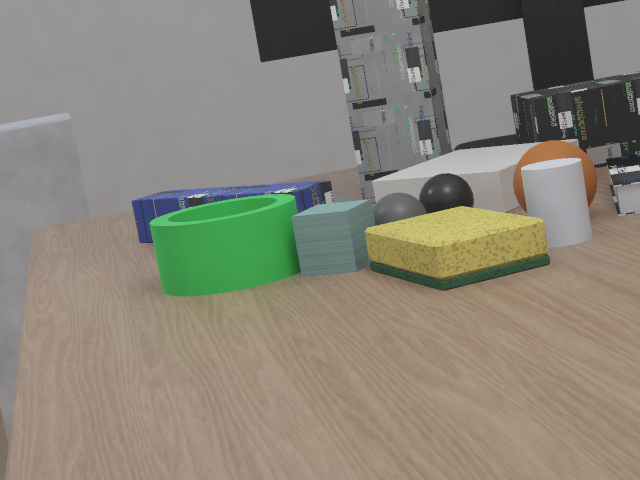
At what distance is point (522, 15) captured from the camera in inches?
56.54

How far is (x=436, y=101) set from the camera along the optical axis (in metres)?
1.301

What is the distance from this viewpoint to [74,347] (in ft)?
3.004

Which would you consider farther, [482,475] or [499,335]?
[499,335]

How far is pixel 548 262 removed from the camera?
91.4 cm

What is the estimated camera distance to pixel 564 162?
0.972m

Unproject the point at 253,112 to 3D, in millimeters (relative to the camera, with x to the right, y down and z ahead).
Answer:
(-186, -356, 4293)

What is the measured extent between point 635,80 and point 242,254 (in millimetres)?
435

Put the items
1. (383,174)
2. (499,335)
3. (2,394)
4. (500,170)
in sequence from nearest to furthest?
1. (499,335)
2. (500,170)
3. (383,174)
4. (2,394)

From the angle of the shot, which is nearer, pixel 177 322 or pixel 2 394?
pixel 177 322

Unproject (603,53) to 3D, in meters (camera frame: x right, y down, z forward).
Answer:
(0.889, -0.585, 4.818)

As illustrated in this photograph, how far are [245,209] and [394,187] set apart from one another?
0.146 meters

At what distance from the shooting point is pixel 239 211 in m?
1.088

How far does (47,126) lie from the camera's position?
2382 millimetres

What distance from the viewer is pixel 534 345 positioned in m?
0.731

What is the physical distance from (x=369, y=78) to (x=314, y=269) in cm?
31.3

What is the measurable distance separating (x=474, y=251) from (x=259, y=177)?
11.263ft

